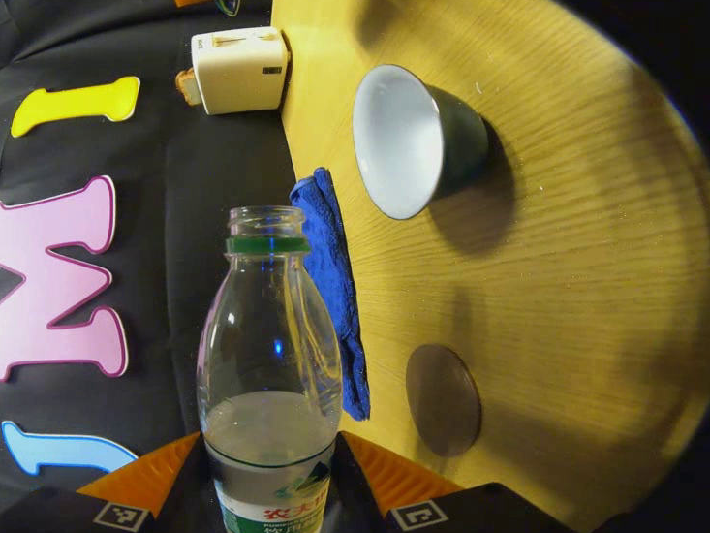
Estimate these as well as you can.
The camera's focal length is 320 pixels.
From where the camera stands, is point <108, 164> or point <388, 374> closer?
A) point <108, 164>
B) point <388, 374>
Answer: B)
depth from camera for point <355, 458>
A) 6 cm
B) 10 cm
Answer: B)
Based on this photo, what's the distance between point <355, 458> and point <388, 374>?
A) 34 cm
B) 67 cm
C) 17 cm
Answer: C)
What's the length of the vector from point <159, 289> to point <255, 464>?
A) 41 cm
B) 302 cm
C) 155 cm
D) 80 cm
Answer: A)
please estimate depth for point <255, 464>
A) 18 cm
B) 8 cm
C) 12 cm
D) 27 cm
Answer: B)
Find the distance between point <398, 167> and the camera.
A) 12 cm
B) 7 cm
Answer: A)
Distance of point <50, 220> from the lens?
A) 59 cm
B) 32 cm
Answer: B)
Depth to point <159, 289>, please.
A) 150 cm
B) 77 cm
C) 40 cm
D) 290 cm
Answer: C)
